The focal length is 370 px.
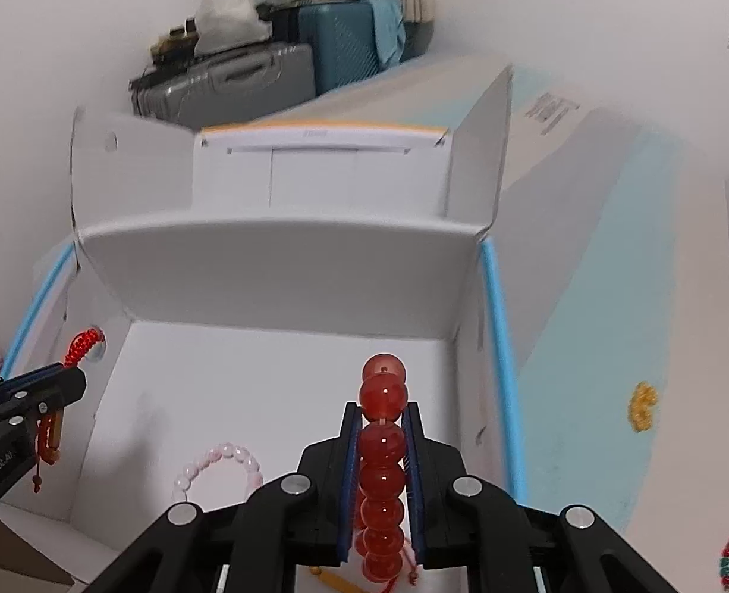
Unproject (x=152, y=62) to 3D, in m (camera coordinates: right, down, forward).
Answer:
(-0.575, -0.638, 0.715)

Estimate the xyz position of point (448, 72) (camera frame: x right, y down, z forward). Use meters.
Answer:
(0.231, -0.657, 0.904)

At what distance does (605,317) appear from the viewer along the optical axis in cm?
33.0

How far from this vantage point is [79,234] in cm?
24.4

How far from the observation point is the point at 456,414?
0.264 metres

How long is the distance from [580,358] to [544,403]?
0.069 m

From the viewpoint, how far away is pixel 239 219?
234mm

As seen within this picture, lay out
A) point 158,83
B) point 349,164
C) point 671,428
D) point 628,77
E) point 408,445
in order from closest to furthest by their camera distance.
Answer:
point 408,445 < point 671,428 < point 349,164 < point 158,83 < point 628,77

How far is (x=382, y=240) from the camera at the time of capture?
0.774 feet

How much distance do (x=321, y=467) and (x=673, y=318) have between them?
0.464 meters

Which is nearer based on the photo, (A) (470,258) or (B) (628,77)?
(A) (470,258)

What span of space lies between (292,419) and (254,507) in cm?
21.1

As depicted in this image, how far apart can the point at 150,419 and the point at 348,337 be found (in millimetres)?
191

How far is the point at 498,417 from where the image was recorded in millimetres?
153

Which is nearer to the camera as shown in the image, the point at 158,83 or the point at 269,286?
the point at 269,286

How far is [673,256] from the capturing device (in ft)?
1.377

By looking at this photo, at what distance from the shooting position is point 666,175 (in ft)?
1.962
